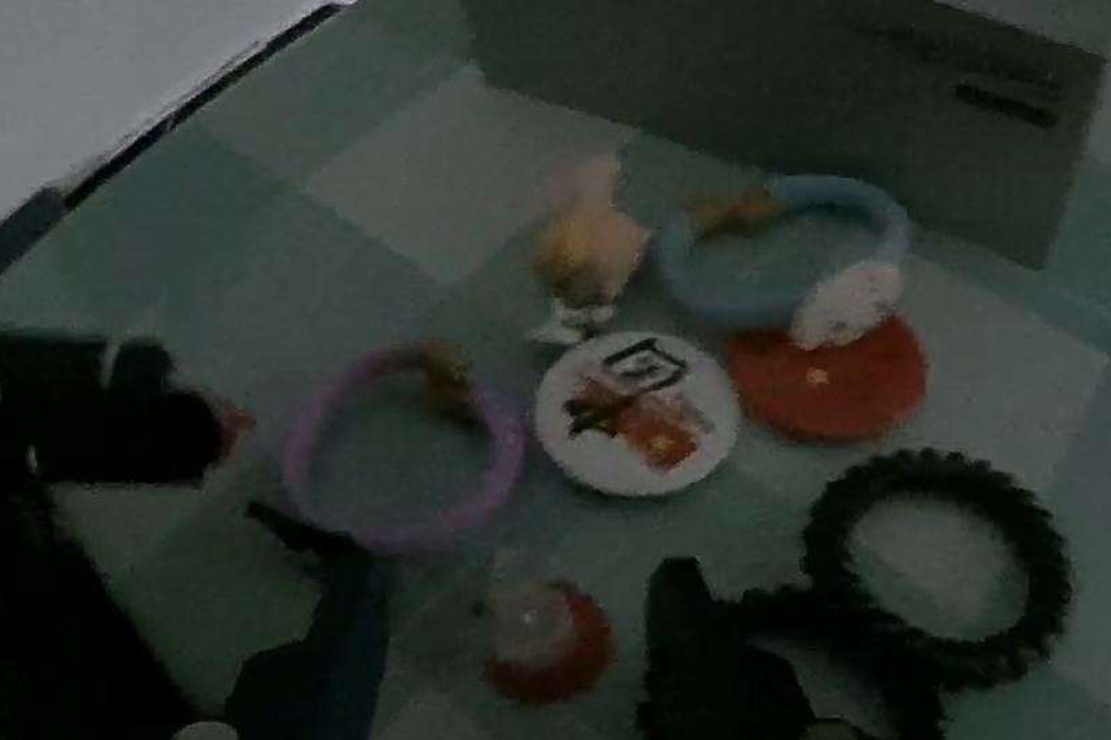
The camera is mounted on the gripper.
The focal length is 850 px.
To reach the red disc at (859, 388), does the white round badge need to go left or right, judging by the image?

right

So the gripper opens to 3 centimeters. Is the white round badge too wide for it?

yes

